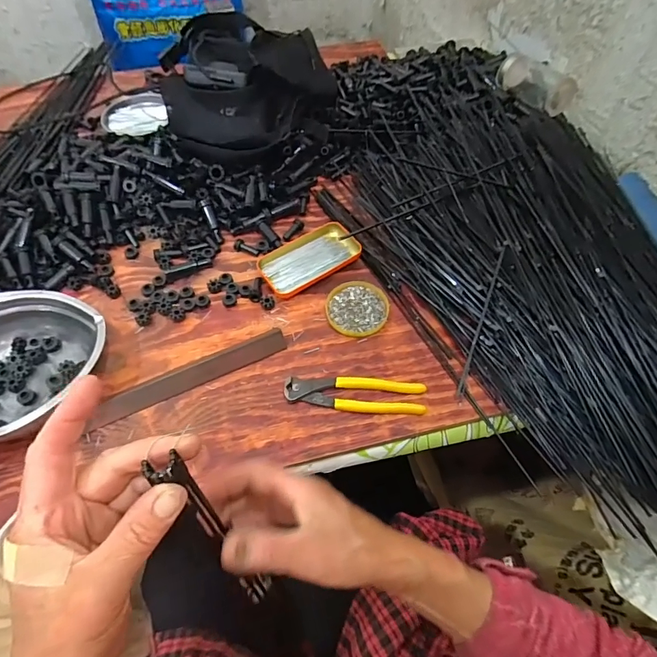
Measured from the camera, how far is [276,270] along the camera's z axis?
0.625 metres

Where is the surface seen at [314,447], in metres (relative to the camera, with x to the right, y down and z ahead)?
(-0.016, 0.136, 0.488)

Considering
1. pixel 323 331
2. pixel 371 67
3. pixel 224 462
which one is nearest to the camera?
pixel 224 462

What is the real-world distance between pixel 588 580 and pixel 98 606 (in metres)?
0.736

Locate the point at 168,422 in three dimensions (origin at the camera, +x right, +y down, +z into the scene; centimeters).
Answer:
(-18.6, 11.0, 50.0)

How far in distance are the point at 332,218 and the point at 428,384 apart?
12.52 inches

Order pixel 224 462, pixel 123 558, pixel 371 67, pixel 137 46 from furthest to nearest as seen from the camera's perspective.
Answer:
pixel 137 46, pixel 371 67, pixel 224 462, pixel 123 558

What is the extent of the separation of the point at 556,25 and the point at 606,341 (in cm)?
62.8

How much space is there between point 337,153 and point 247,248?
25.8cm

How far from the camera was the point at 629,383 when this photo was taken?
0.512 metres

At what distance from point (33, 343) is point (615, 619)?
869mm

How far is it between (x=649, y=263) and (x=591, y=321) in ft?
0.452

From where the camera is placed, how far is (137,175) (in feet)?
2.245

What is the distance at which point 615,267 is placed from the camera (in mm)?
557

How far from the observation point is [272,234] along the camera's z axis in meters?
0.650

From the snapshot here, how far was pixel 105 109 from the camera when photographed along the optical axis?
0.857 meters

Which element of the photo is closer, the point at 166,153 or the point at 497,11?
the point at 166,153

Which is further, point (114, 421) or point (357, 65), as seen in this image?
point (357, 65)

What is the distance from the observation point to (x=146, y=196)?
0.676 meters

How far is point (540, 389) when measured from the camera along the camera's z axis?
0.513m

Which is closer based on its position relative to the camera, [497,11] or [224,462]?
[224,462]

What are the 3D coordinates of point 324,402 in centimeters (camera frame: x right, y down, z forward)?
(-0.4, 8.8, 51.2)

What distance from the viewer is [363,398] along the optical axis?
0.521 m
